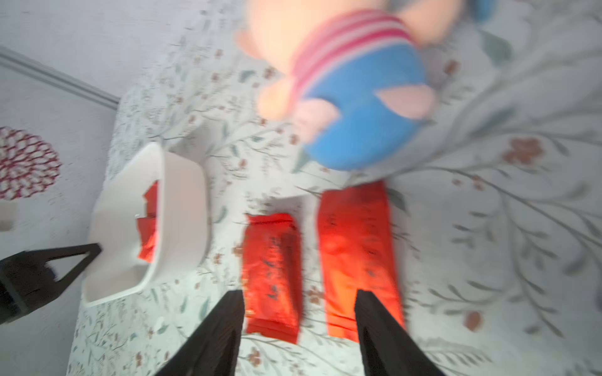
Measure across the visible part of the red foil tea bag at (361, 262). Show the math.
Real span ≈ 5.2 cm
Opposite edges: (322, 267), (394, 258)
Apparent span = √((394 − 322)² + (267 − 258)²) = 73 px
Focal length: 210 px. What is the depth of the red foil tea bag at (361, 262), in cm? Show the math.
Depth = focal length × real span / apparent span = 210 × 5.2 / 73 = 15.0 cm
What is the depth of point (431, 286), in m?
0.132
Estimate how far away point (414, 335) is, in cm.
13.3
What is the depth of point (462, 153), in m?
0.136
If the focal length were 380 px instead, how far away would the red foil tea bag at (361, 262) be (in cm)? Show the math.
Depth = focal length × real span / apparent span = 380 × 5.2 / 73 = 27.1 cm
